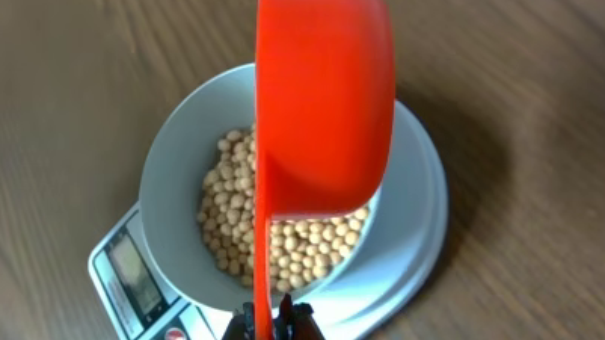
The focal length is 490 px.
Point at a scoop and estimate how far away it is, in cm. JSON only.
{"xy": [325, 38], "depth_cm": 9.5}
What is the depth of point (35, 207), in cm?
39.1
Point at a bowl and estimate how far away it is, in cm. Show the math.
Position in the image: (218, 111)
Edge pixels: (194, 300), (198, 87)
Span in the image = √((198 - 194)² + (300 - 87)²) = 213 px
Actual span ≈ 10.4 cm
Depth = focal length × actual span / span in the image = 490 × 10.4 / 213 = 23.9 cm
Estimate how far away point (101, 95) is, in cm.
39.4
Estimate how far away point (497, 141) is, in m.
0.260
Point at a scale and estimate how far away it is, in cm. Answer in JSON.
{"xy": [169, 330], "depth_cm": 29.1}
